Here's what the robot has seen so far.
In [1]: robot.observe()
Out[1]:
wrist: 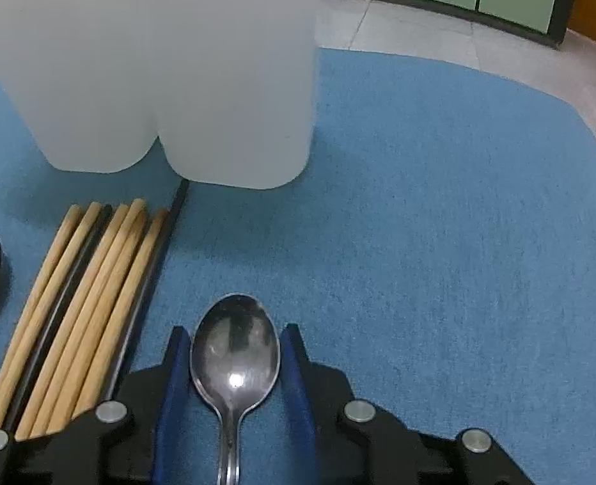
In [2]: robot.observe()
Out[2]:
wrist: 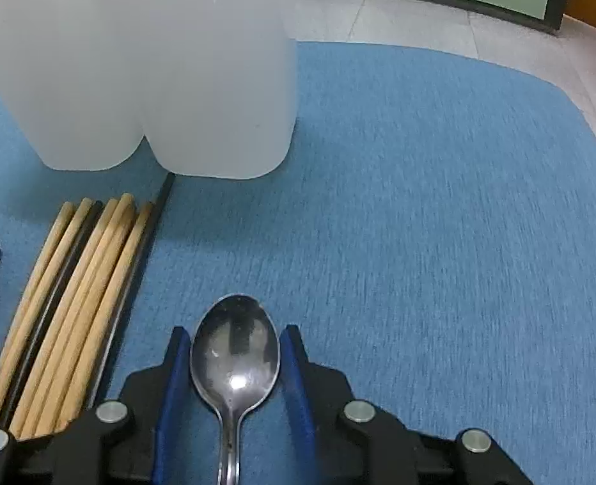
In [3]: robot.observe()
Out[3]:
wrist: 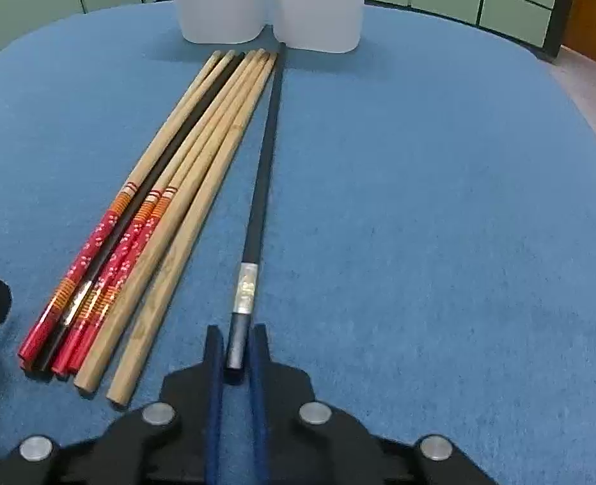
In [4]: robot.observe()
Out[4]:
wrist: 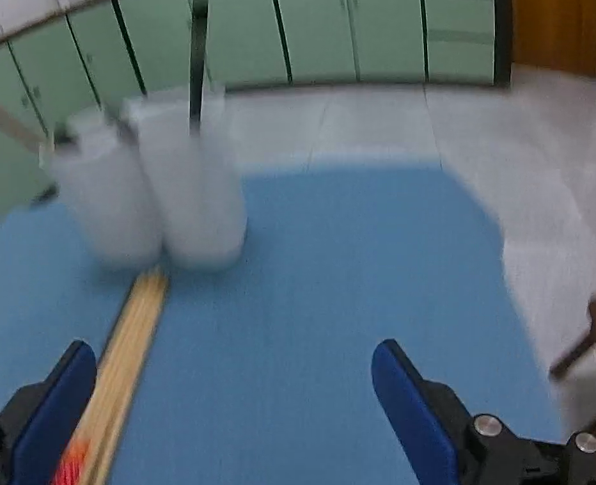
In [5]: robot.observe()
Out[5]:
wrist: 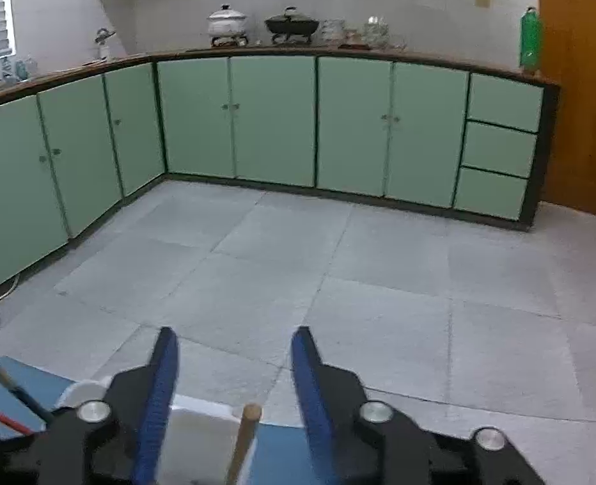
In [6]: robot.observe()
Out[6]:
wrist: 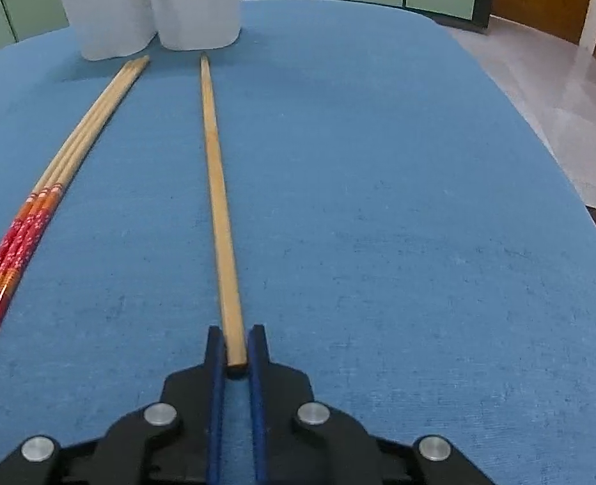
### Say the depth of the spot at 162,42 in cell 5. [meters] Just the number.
2.366

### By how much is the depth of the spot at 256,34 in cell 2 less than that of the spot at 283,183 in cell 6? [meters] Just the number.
0.061

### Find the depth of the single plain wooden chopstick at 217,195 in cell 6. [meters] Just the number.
0.167

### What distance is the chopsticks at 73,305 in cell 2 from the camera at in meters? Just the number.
0.134

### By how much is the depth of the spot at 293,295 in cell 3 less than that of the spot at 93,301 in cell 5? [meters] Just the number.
1.141

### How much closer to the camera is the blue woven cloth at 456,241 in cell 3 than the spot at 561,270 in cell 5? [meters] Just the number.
1.372

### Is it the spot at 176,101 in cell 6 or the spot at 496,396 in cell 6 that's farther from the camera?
spot at 176,101 in cell 6

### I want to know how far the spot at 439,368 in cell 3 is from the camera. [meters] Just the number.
0.126

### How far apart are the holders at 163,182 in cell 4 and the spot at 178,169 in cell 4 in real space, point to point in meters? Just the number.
0.016

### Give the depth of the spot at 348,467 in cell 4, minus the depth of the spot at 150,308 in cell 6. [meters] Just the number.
0.044

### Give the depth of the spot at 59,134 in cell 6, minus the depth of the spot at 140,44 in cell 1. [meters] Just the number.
0.085

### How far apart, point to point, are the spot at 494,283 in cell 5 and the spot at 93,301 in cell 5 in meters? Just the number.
1.554

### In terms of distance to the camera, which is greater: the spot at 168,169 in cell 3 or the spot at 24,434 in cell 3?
spot at 168,169 in cell 3

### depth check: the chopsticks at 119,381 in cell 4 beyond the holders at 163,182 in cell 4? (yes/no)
No

